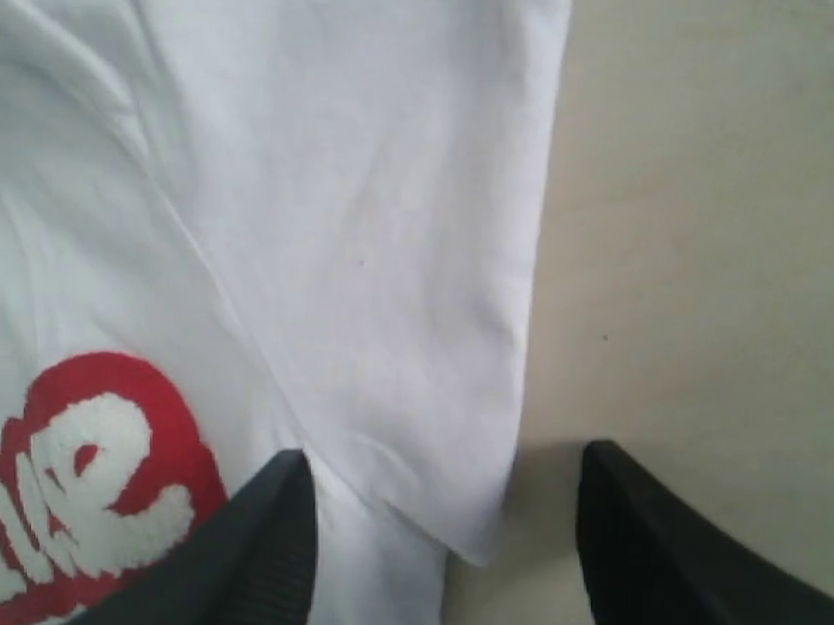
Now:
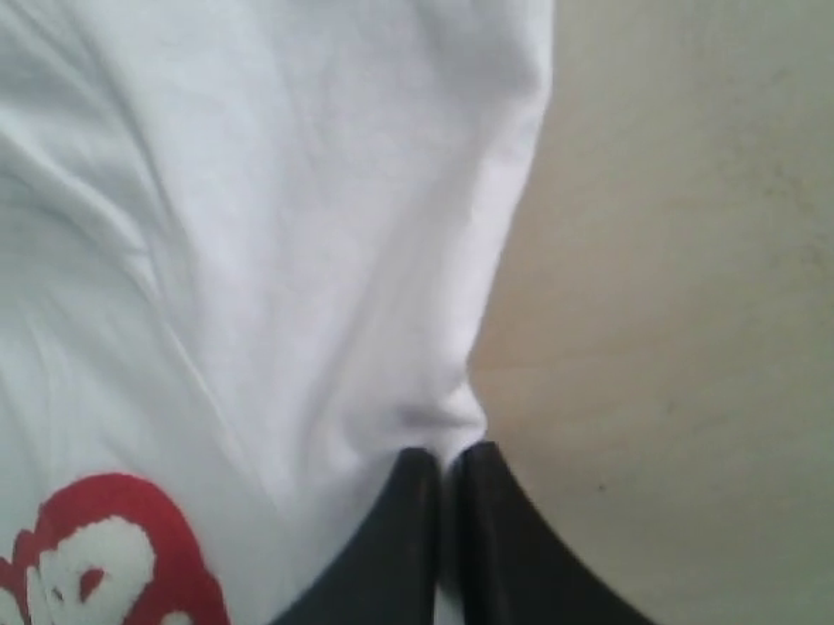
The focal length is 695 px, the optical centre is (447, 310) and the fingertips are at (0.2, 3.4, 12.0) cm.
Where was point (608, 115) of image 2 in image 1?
out of view
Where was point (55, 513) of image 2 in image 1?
[45, 392]
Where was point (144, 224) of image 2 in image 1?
[131, 76]
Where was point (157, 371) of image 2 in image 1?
[149, 240]
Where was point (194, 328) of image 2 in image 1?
[187, 192]
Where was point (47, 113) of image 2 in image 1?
out of view
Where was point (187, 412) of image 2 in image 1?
[182, 281]
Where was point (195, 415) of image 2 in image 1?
[191, 284]
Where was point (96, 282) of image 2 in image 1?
[81, 147]
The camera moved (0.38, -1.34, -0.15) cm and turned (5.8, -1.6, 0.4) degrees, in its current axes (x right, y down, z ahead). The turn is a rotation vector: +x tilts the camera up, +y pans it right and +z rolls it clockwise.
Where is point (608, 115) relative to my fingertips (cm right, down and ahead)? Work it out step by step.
In image 1: out of view, so can't triangulate
Depth by eye ≈ 10.5 cm
Right of the camera = (x − centre x) × depth ÷ focal length = (608 − 447) × 10.5 ÷ 695 = 2.4 cm
Down from the camera = (y − centre y) × depth ÷ focal length = (115 − 310) × 10.5 ÷ 695 = -2.9 cm
From the fingertips = (right, down, depth) − fingertips = (2.4, -2.9, 10.5) − (0.2, 3.4, 12.0) = (2.2, -6.3, -1.5) cm
Between the fingers? no
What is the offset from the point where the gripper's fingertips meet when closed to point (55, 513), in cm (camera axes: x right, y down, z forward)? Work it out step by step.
In image 1: (45, 392)
Lens distortion: small
Without the rotation = (45, 392) rotated by (-5.8, 1.6, -0.4) degrees = (65, 465)
Disparity in y = 465 − 513 = -48 px
Pixels from centre = 465 − 310 = 155 px
Depth = (focal length × move down − pixels from centre × move ahead) ÷ disparity = (695 × (-1.34) − 155 × (-0.15)) ÷ (-48) = (-931.3 − (-23.25)) ÷ (-48) = -908.05 ÷ (-48) = 18.9 cm
Right of the camera ≈ -10.5 cm
Down from the camera ≈ 5.5 cm
From the fingertips = (right, down, depth) − fingertips = (-10.5, 5.5, 18.9) − (0.2, 3.4, 12.0) = (-10.7, 2.1, 6.9) cm
Between the fingers? no
